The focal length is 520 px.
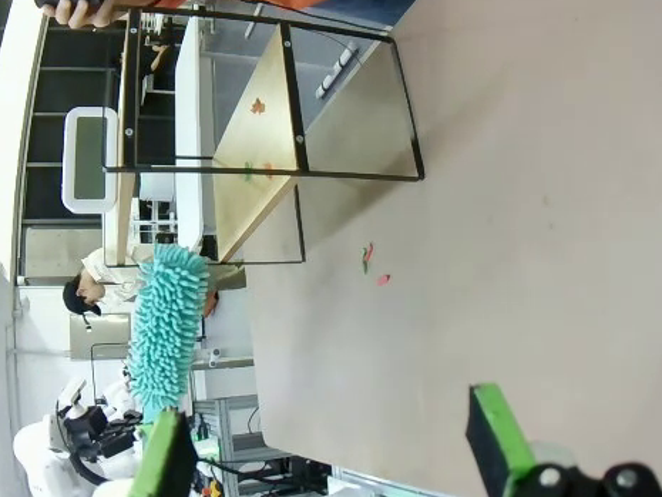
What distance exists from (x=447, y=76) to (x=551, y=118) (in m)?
0.167

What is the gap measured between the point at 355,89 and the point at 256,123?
0.592 ft

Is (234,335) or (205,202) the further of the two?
(234,335)

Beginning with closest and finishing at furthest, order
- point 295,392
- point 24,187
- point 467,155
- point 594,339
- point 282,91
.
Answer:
point 594,339 → point 467,155 → point 282,91 → point 295,392 → point 24,187

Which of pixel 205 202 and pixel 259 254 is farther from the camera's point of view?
pixel 205 202

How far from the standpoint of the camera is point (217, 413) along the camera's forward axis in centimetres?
239.5

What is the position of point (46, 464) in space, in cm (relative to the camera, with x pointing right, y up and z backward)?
(-52.1, -39.9, -78.1)

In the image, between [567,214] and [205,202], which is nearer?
[567,214]

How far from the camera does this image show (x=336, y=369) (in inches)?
32.55

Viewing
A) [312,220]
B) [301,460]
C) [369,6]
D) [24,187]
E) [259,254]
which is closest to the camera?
[369,6]

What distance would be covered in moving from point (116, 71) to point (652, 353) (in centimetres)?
726.2

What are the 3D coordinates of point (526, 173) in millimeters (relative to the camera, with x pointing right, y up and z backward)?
(181, 70, -450)

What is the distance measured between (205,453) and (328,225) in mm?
1936

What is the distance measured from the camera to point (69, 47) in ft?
19.925

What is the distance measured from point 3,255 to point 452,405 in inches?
243.34

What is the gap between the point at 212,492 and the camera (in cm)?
233.4

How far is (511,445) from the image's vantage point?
0.344 feet

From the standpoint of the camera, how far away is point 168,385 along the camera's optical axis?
761 mm

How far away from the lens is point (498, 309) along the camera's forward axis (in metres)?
0.486

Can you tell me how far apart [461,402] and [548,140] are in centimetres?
29.3

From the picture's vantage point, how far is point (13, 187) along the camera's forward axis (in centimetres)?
539.1

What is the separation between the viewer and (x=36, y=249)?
18.830 ft

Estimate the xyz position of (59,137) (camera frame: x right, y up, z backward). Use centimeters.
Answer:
(-353.1, 145.6, -591.6)
